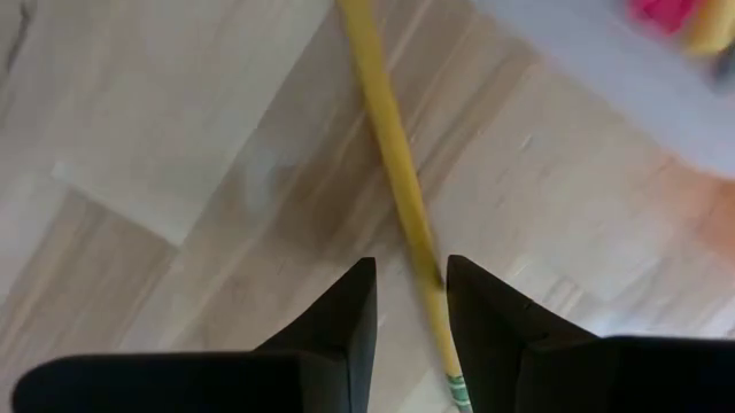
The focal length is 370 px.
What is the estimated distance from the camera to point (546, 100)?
0.110m

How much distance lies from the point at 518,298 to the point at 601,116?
0.072 meters

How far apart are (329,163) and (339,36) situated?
0.112ft

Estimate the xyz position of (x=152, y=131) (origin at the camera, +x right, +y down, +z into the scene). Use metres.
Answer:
(-0.060, -0.020, 0.098)

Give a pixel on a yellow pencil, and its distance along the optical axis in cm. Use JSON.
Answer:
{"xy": [391, 149], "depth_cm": 10.5}

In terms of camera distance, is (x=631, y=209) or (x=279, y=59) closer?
(x=279, y=59)

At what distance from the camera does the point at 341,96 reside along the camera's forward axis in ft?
0.336

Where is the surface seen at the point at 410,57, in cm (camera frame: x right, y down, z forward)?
(1.0, -4.1, 10.3)

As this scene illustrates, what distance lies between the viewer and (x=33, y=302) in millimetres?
104

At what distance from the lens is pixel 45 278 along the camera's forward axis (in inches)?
4.06

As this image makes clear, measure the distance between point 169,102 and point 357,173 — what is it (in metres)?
0.053

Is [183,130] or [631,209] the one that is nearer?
[183,130]

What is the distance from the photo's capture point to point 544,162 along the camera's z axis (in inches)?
4.50

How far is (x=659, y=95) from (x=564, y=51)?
0.115 feet

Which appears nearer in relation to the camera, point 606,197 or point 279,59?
point 279,59

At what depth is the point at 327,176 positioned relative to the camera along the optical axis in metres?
0.107

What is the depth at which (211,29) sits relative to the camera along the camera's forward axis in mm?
95

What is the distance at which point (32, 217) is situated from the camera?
99 mm
